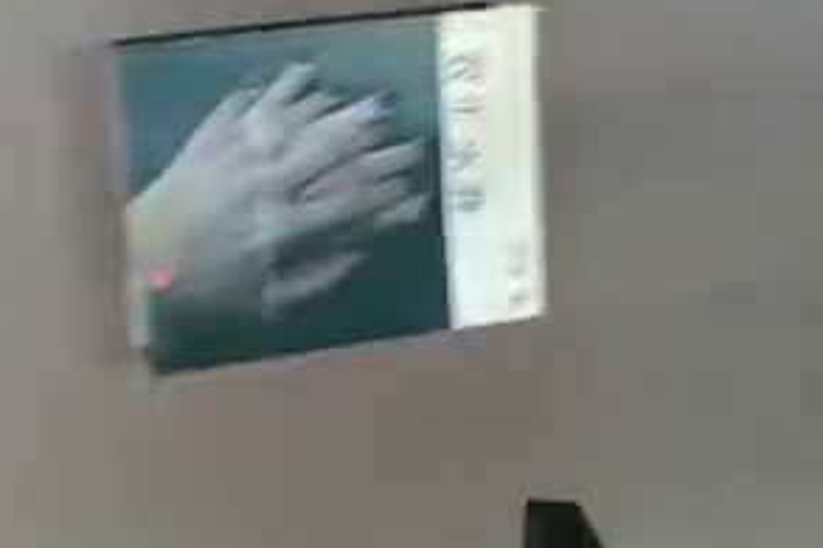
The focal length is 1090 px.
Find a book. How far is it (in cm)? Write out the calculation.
Pixel: (332, 175)
Opposite edges: (124, 208), (541, 167)
Apparent span = sqrt((541 - 124)**2 + (208 - 167)**2) = 419 px
True span ~ 21.3 cm
Distance from the camera = focal length * true span / apparent span = 1090 * 21.3 / 419 = 55.4 cm
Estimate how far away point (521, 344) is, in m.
0.596
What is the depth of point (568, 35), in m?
0.562
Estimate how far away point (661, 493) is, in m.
0.627
